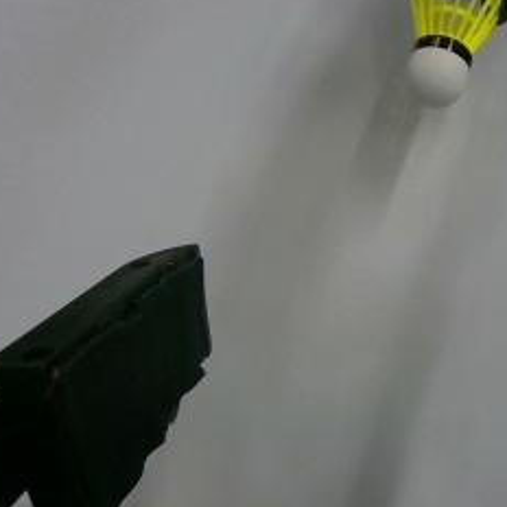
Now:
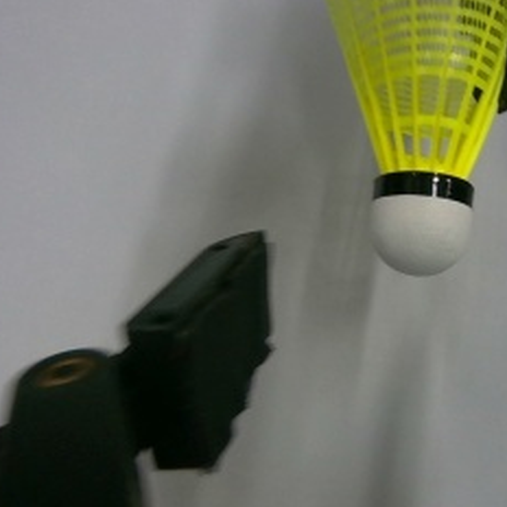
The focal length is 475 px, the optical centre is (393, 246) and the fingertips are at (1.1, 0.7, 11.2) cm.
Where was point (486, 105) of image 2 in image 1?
[487, 8]
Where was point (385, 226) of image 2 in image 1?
[415, 64]
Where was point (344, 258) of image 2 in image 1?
[387, 139]
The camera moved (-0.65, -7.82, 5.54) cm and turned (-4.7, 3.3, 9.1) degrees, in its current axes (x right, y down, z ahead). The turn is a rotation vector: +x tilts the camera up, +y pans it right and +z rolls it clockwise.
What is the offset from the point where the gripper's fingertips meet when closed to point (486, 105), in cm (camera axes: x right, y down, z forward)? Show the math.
Same point in image 1: (487, 8)
Lens distortion: small
Without the rotation = (487, 8) rotated by (4.7, -3.3, -9.1) degrees = (419, -51)
Parallax in y = -51 − 105 = -156 px
Pixels from centre = -51 − 246 = -297 px
Depth = (focal length × move down − pixels from centre × move ahead) / parallax = (475 × (-7.82) − (-297) × 5.54) / (-156) = (-3714.5 − (-1645.38)) / (-156) = -2069.12 / (-156) = 13.3 cm
Right of the camera = (x − centre x) × depth / focal length = (486 − 393) × 13.3 / 475 = 2.6 cm
Down from the camera = (y − centre y) × depth / focal length = (105 − 246) × 13.3 / 475 = -3.9 cm
Offset = (right, down, depth) − fingertips = (2.6, -3.9, 13.3) − (1.1, 0.7, 11.2) = (1.5, -4.6, 2.1) cm
Would the fingertips close on that exact spot? no
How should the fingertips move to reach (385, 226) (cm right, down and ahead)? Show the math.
Same point in image 1: (415, 64)
Lens distortion: small
Without the rotation = (415, 64) rotated by (4.7, -3.3, -9.1) degrees = (355, 19)
Parallax in y = 19 − 226 = -207 px
Pixels from centre = 19 − 246 = -227 px
Depth = (focal length × move down − pixels from centre × move ahead) / parallax = (475 × (-7.82) − (-227) × 5.54) / (-207) = (-3714.5 − (-1257.58)) / (-207) = -2456.92 / (-207) = 11.9 cm
Right of the camera = (x − centre x) × depth / focal length = (385 − 393) × 11.9 / 475 = -0.2 cm
Down from the camera = (y − centre y) × depth / focal length = (226 − 246) × 11.9 / 475 = -0.5 cm
Offset = (right, down, depth) − fingertips = (-0.2, -0.5, 11.9) − (1.1, 0.7, 11.2) = (-1.3, -1.2, 0.7) cm
Would the fingertips close on that exact spot? maybe
